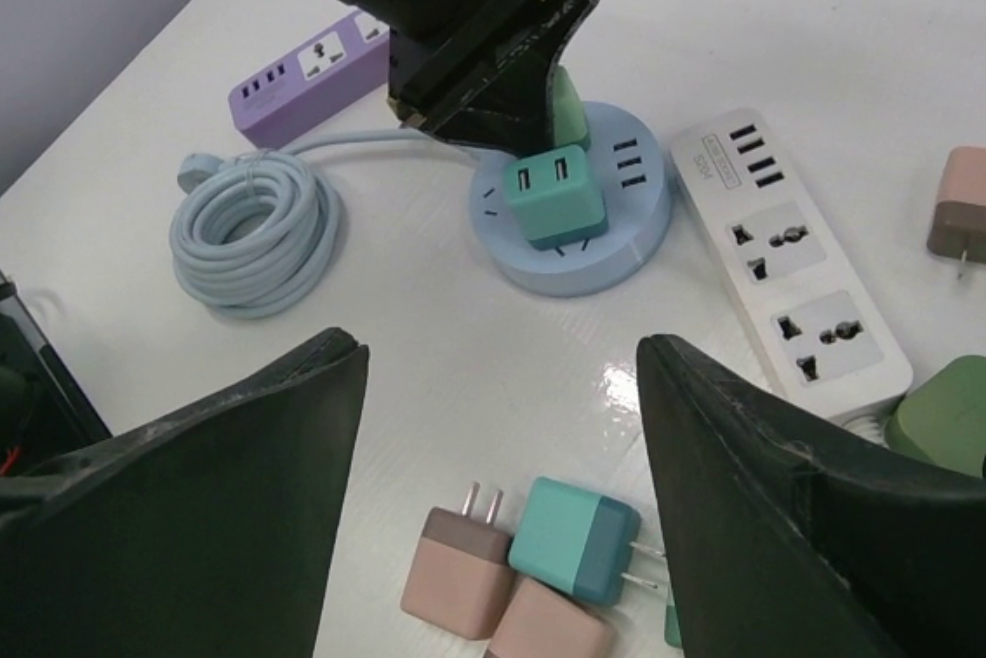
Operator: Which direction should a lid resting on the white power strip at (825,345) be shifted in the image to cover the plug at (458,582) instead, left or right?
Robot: left
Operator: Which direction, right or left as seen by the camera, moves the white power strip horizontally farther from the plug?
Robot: right
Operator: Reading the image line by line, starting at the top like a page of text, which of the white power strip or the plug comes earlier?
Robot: the white power strip
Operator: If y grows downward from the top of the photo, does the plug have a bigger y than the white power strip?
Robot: yes
